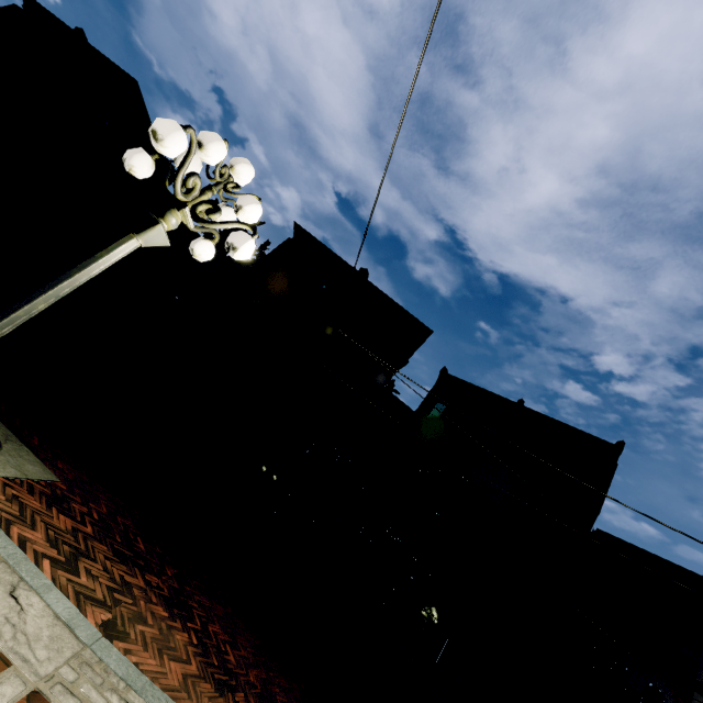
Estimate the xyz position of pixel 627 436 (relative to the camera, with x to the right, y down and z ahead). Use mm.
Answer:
(59977, 18482, 76312)

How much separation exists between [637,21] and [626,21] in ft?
7.03

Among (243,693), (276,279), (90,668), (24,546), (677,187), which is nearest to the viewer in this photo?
(90,668)

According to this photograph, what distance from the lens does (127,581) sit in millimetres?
4344

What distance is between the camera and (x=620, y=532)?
2773 inches

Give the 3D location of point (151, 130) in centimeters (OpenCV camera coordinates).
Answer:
(-140, -155, 246)

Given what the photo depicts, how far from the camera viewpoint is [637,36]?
79438mm

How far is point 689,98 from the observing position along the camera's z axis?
7731 cm

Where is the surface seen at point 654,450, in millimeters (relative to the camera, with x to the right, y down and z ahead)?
(63225, 20769, 73438)

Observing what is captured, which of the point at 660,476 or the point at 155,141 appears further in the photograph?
the point at 660,476

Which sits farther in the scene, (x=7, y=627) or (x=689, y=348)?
(x=689, y=348)

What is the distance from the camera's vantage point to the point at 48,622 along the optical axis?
2.64 metres

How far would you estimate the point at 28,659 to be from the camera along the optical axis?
2.25 m

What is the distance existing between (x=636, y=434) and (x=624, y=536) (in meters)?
21.1

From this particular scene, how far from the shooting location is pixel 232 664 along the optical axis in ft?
15.1

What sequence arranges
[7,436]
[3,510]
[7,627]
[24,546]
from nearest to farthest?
1. [7,627]
2. [24,546]
3. [3,510]
4. [7,436]

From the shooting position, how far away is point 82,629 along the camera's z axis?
111 inches

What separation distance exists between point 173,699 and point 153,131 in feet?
15.7

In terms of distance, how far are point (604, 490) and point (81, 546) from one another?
68.8ft

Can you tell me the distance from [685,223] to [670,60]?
36.0m

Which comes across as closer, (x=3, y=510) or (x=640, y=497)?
(x=3, y=510)

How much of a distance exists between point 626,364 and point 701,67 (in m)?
65.5

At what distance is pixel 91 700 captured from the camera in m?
2.36
